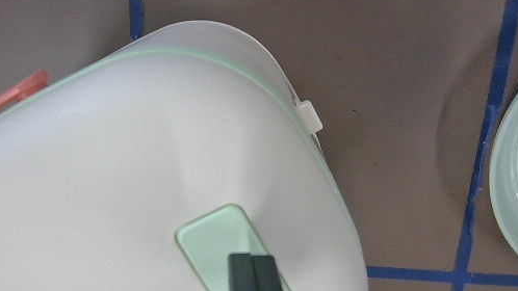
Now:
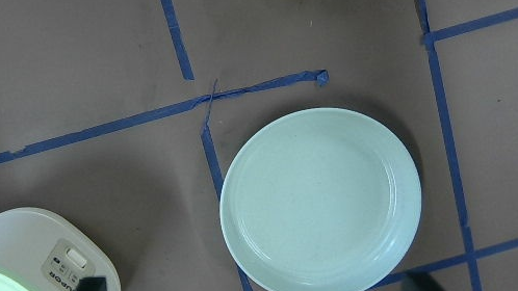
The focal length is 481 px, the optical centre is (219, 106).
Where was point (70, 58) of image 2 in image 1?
out of view
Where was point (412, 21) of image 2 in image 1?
out of view
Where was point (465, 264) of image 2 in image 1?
out of view
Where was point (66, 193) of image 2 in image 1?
[274, 27]
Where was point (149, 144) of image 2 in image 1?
out of view
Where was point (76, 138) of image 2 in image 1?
out of view
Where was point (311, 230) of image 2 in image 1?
out of view
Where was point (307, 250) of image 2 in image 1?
out of view
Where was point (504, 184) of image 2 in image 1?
out of view
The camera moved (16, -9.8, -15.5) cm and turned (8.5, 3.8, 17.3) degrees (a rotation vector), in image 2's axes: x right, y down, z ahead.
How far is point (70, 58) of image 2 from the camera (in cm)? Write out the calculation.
In image 1: out of view, so can't triangulate
Estimated depth ≈ 46.4 cm
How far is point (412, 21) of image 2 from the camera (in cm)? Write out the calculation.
In image 1: out of view, so can't triangulate
Estimated depth ≈ 47.2 cm
